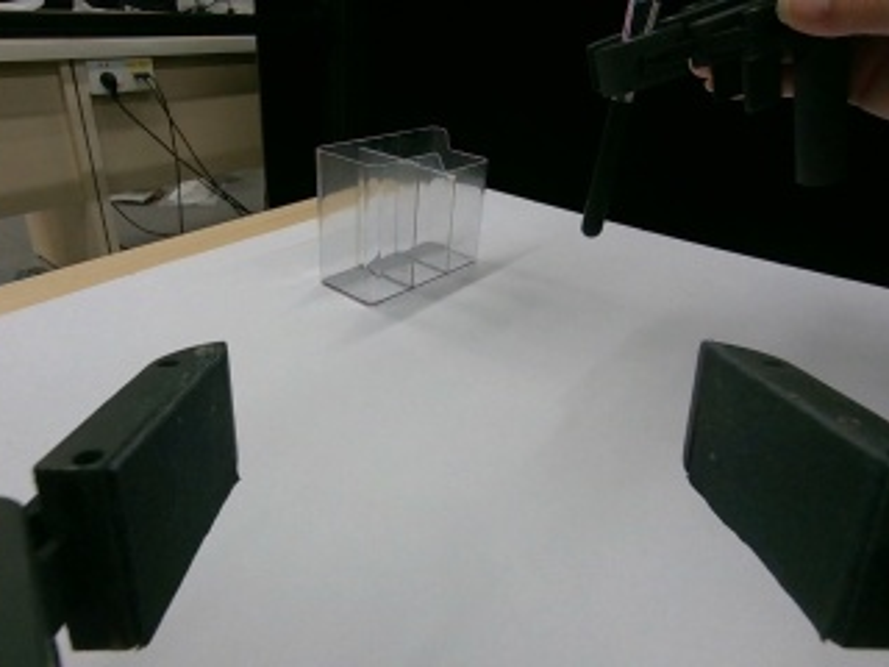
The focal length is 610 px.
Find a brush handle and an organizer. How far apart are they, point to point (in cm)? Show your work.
Brush handle: pixel (598, 168), depth ~ 32.5 cm
Organizer: pixel (404, 209), depth ~ 42.5 cm
Offset in the image plane ~ 10.7 cm
Depth offset = 42.5 - 32.5 = 10.0 cm
Total distance = sqrt(offset in the image plane**2 + depth offset**2) = sqrt(10.7**2 + 10.0**2) = 14.6 cm
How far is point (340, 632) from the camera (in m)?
0.218
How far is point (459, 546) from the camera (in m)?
0.256
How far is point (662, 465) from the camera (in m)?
0.308
